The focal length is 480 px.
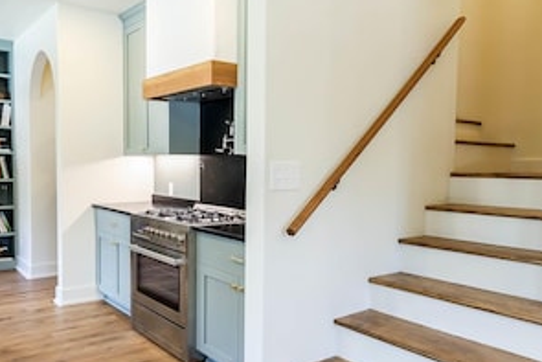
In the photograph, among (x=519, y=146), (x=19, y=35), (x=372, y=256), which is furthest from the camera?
(x=19, y=35)

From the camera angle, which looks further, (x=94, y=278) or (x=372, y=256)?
(x=94, y=278)

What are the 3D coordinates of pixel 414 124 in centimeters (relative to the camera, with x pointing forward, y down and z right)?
(261, -30, 75)

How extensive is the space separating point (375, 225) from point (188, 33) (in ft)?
6.02

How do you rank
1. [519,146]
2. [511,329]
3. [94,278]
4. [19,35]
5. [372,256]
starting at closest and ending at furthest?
[511,329], [372,256], [519,146], [94,278], [19,35]

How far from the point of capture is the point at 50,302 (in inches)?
168

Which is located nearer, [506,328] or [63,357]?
[506,328]

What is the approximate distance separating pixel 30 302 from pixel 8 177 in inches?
75.0

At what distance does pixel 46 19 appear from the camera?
4427 mm

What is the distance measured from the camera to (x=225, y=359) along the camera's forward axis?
2769 mm

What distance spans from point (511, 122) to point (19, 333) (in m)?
3.99

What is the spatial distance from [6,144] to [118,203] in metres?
2.09

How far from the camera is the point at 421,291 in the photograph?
7.26ft

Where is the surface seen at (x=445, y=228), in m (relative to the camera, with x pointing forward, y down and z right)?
(2.66, 0.26, 0.93)

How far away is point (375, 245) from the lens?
245cm

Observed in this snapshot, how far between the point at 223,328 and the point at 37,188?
3.27 metres

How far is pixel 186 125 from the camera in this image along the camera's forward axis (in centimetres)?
392

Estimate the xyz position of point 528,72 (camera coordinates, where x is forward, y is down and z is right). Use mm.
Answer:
(3611, -776, 1844)

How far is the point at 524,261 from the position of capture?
6.97 ft

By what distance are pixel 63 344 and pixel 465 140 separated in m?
3.23

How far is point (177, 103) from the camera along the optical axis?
389 cm

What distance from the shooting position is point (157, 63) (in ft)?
11.8

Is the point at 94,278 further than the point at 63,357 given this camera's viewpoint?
Yes
